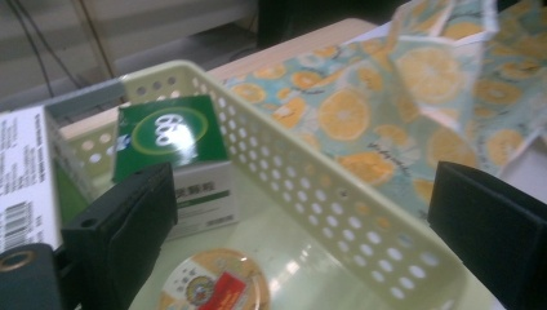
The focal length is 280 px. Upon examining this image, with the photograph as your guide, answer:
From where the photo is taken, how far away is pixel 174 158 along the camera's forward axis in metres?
0.18

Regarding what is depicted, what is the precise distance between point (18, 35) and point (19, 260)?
4.577ft

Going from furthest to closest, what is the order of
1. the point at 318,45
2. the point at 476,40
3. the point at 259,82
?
the point at 318,45
the point at 259,82
the point at 476,40

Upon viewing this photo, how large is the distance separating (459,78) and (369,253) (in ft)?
0.49

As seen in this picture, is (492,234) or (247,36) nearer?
(492,234)

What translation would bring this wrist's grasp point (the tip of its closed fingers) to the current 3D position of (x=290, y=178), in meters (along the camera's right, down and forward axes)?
(0.004, 0.011, 0.108)

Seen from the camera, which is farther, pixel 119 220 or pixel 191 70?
pixel 191 70

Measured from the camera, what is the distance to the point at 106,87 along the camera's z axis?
241mm

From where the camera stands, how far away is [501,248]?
6.7 cm

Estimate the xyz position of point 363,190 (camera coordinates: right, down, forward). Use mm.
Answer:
(54, 21, 171)

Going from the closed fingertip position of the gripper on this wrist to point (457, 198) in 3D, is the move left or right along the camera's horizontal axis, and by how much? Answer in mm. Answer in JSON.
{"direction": "right", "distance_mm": 43}

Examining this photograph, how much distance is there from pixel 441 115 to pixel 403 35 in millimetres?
79

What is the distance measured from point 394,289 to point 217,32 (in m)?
2.15

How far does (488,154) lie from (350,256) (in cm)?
20.7

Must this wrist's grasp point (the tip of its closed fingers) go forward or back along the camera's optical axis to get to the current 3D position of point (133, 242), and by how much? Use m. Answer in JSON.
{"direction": "back", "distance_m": 0.047}

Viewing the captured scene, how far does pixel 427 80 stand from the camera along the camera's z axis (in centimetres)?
22.0

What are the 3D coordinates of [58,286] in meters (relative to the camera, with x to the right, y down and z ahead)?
(-0.037, 0.022, 0.048)

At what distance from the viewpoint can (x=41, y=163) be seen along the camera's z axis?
159mm

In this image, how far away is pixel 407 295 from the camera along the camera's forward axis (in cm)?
17.9

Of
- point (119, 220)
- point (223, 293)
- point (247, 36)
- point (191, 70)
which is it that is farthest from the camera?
point (247, 36)

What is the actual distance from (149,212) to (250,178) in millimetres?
200

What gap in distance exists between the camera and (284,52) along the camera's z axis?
0.53m

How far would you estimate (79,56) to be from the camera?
3.942 ft

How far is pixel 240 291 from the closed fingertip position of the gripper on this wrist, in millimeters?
108

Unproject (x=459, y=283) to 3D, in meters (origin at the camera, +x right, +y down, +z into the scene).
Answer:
(0.093, 0.064, 0.139)

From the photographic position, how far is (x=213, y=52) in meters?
1.85

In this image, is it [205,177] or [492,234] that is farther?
[205,177]
